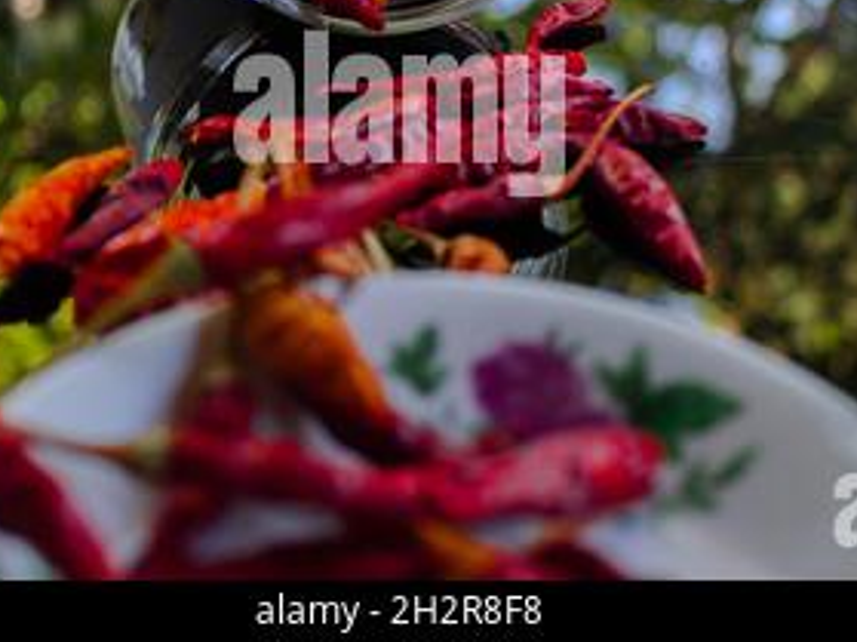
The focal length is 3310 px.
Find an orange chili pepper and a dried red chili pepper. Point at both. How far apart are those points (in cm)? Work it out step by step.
Orange chili pepper: pixel (324, 370), depth ≈ 45.2 cm
Dried red chili pepper: pixel (428, 486), depth ≈ 44.3 cm
Offset across the image ≈ 2.1 cm
Depth offset = 45.2 − 44.3 = 0.9 cm
Total distance = √(offset across the image² + depth offset²) = √(2.1² + 0.9²) = 2.3 cm
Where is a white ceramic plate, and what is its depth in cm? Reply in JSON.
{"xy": [526, 339], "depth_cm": 46.3}
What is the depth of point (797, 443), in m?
0.45
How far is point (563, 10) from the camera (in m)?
0.59
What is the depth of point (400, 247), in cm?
50.3
